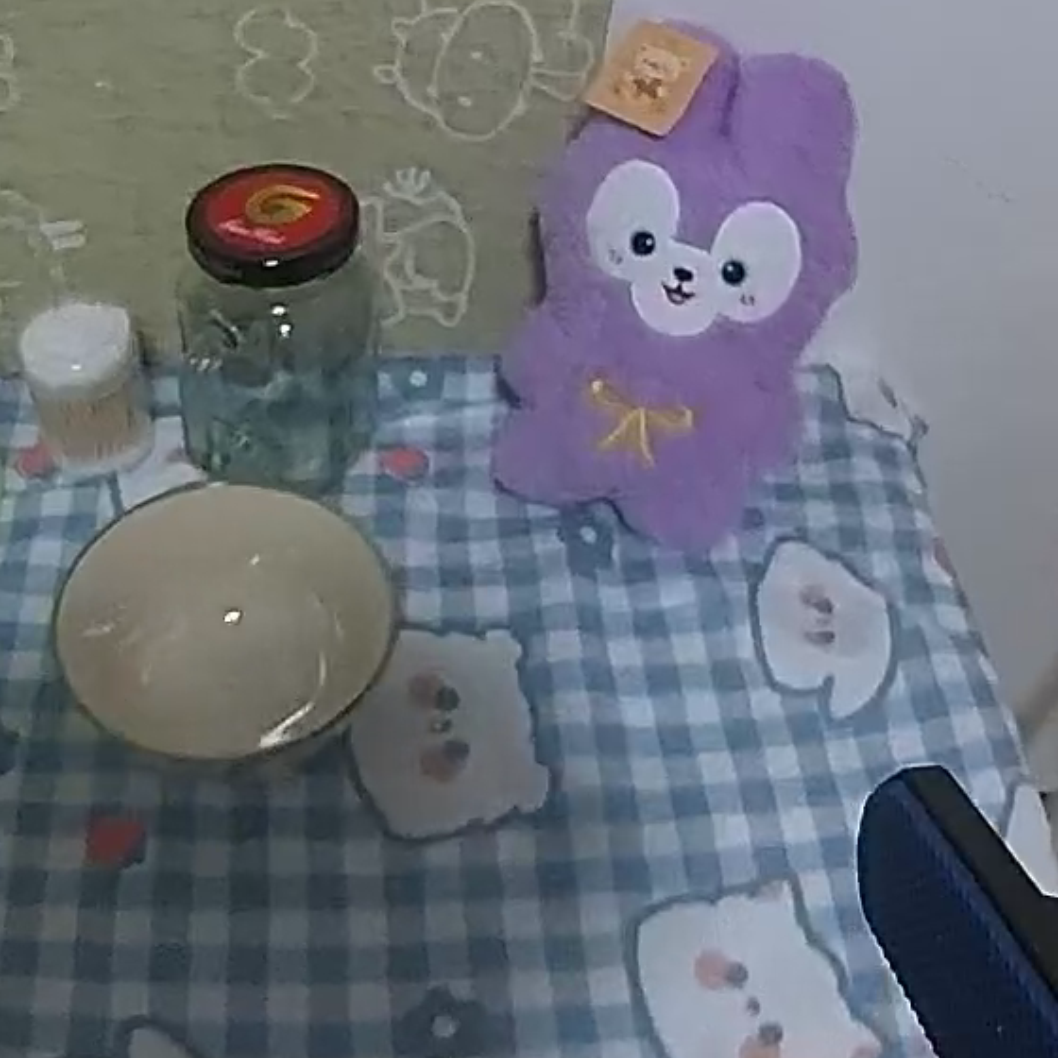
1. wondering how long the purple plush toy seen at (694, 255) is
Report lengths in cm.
21.1 cm
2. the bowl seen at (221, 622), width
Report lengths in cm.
12.8 cm
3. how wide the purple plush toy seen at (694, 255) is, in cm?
12.4 cm
